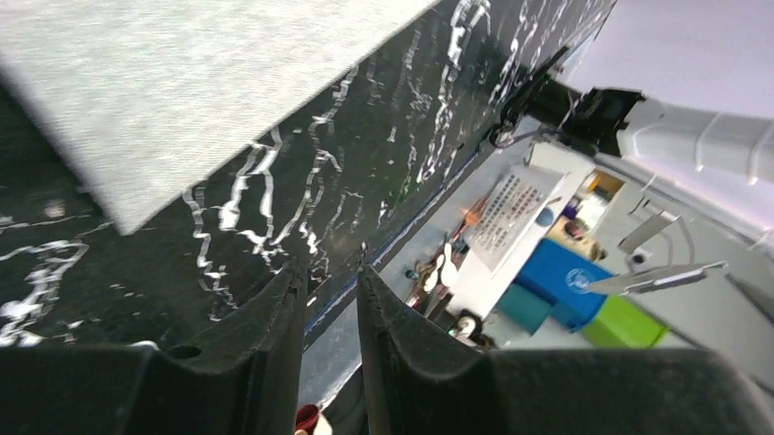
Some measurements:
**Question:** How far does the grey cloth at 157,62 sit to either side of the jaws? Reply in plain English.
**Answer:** 0.057m left to line up with the grey cloth at 157,62.

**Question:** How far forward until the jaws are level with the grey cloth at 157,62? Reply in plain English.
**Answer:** 0.049m along the approach axis.

